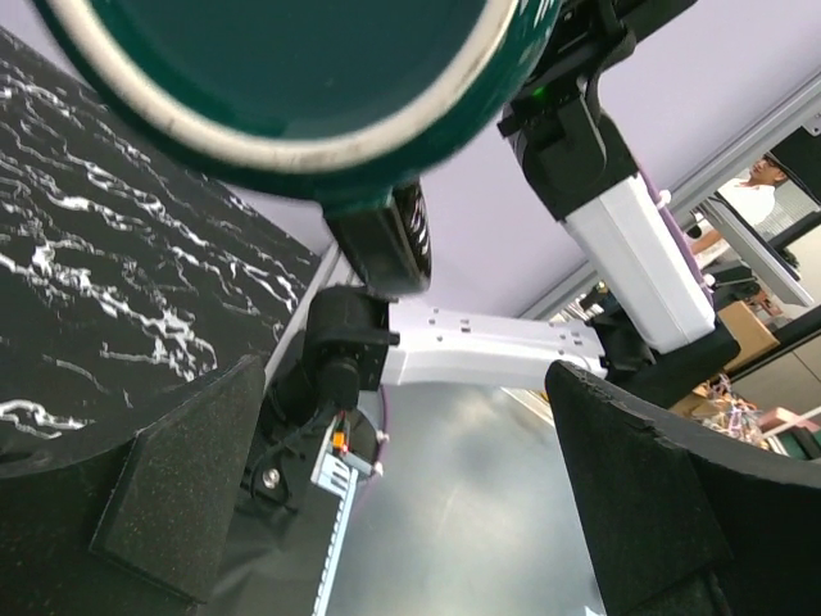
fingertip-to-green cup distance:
3.6 inches
